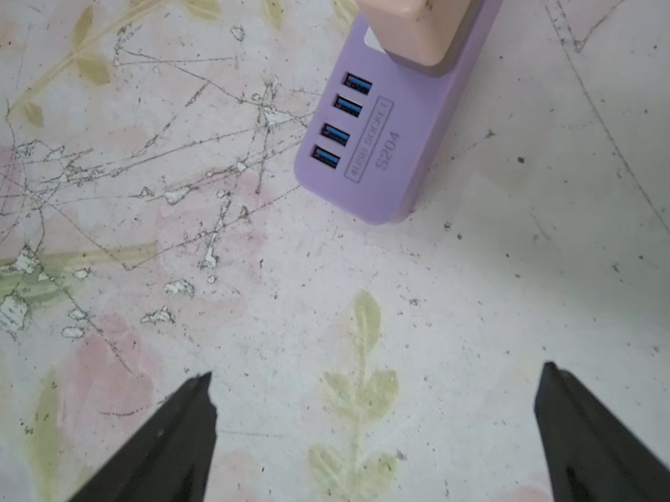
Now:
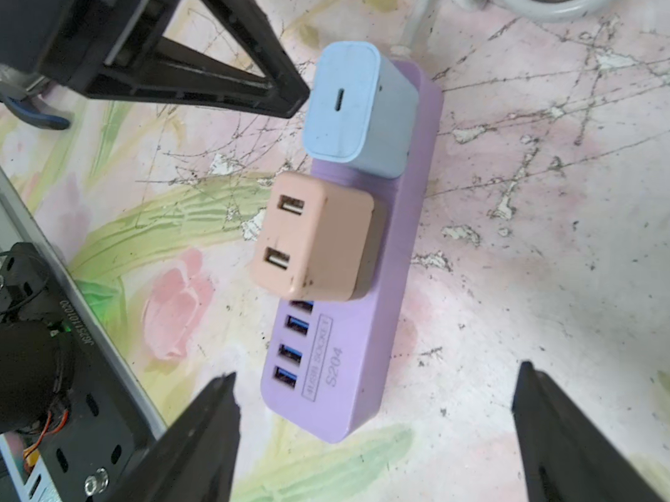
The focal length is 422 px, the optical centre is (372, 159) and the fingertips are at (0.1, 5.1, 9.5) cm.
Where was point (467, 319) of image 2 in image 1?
[190, 363]
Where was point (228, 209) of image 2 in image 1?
out of view
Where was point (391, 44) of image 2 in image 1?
[107, 119]
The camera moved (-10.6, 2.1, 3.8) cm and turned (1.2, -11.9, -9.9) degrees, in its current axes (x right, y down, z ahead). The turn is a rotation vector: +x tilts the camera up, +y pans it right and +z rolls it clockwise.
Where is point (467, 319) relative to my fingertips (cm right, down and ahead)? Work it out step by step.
In image 1: (190, 363)
Lens distortion: small
Corrected for the turn = (190, 363) rotated by (-1.2, 11.9, 9.9) degrees = (255, 334)
Shift in x = 255 - 467 = -212 px
Pixels from centre = 255 - 372 = -117 px
Depth = (focal length * move right - pixels from centre * move ahead) / shift = (422 * (-10.6) - (-117) * 3.8) / (-212) = (-4473.2 - (-444.6)) / (-212) = -4028.6 / (-212) = 19.0 cm
Right of the camera ≈ 4.3 cm
Down from the camera ≈ 6.7 cm
From the fingertips = (right, down, depth) - fingertips = (4.3, 6.7, 19.0) - (0.1, 5.1, 9.5) = (4.2, 1.6, 9.5) cm
Between the fingers? no
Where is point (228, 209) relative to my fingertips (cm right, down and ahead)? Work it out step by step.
In image 1: out of view, so can't triangulate
Depth by eye ≈ 26.4 cm
Right of the camera ≈ -9.0 cm
Down from the camera ≈ 2.9 cm
From the fingertips = (right, down, depth) - fingertips = (-9.0, 2.9, 26.4) - (0.1, 5.1, 9.5) = (-9.1, -2.2, 16.9) cm
Between the fingers? no
